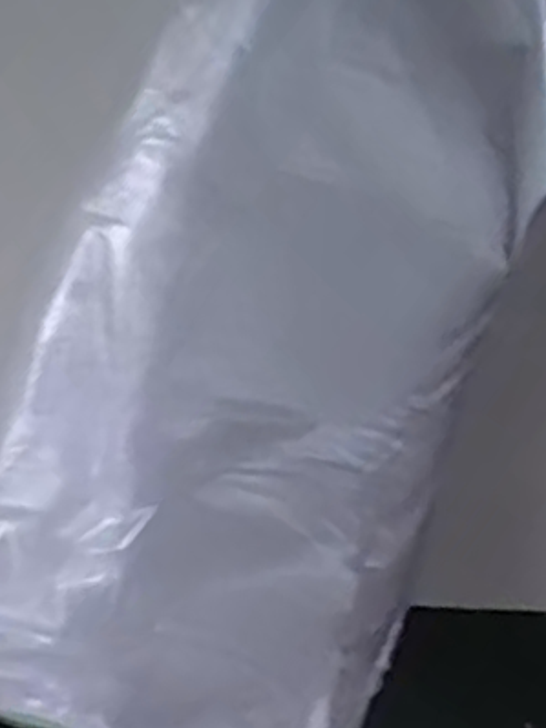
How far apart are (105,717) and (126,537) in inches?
3.83

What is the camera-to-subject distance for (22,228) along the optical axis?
0.634 meters

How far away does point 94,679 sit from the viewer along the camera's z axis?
0.523 metres

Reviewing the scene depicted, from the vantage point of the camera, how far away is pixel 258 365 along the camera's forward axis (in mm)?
509

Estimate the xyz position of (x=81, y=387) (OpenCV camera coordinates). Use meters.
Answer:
(-0.084, 0.010, 0.500)

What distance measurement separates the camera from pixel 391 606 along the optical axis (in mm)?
602

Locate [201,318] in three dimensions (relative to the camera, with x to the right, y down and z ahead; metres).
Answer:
(-0.031, -0.019, 0.500)

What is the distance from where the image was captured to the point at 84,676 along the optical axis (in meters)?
0.521

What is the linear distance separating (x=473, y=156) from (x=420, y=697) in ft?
1.374

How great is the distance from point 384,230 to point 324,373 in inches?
2.66

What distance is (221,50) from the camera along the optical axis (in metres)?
0.491

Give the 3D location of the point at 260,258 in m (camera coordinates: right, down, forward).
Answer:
(-0.006, -0.045, 0.505)

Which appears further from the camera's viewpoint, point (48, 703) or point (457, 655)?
point (457, 655)

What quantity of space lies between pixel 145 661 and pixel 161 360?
0.467ft

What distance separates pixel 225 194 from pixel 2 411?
0.139 meters

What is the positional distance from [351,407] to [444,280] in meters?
0.072

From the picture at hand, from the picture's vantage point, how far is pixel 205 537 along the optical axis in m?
0.513

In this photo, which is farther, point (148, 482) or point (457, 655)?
point (457, 655)

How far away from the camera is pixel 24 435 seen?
505 millimetres

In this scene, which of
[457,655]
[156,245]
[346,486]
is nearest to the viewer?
[156,245]

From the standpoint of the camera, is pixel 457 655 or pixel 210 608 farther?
pixel 457 655

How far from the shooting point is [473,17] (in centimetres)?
54.5

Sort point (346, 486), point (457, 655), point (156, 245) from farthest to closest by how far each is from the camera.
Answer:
point (457, 655)
point (346, 486)
point (156, 245)
